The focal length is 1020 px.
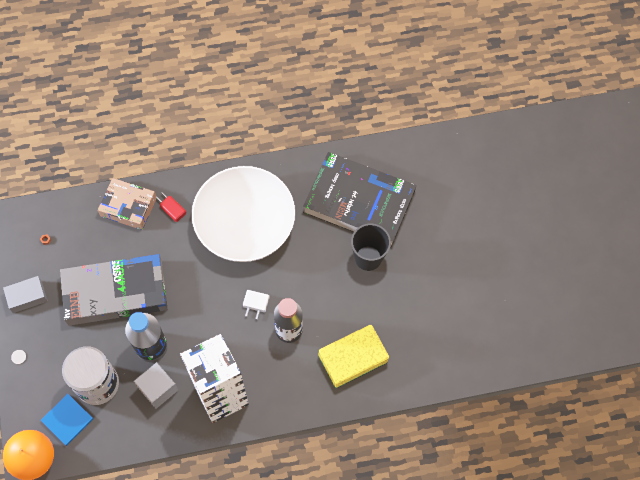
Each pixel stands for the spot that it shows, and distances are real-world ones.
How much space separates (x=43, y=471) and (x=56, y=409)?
114 mm

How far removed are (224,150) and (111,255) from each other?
3.715ft

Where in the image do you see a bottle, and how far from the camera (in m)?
[288, 321], 1.672 m

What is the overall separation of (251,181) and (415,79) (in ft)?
4.202

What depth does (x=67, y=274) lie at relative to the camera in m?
1.772

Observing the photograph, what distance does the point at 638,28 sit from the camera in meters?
3.083

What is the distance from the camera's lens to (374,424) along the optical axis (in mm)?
2631

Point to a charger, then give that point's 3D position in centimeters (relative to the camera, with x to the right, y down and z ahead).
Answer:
(172, 208), at (-26.7, -5.7, 184.1)

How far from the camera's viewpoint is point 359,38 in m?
3.058

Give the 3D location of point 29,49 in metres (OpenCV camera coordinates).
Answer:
(-0.865, -0.568, 3.030)

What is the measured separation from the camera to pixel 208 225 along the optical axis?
6.001ft

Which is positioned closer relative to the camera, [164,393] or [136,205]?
[164,393]

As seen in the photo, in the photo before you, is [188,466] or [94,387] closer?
[94,387]

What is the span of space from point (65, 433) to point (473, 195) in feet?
2.738

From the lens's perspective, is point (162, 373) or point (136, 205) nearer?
point (162, 373)

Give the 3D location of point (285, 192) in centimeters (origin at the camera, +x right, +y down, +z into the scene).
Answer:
(-6.2, -8.5, 182.3)

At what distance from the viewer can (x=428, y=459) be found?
8.528ft

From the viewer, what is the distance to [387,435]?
2621 mm

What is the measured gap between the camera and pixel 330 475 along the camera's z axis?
2.582m
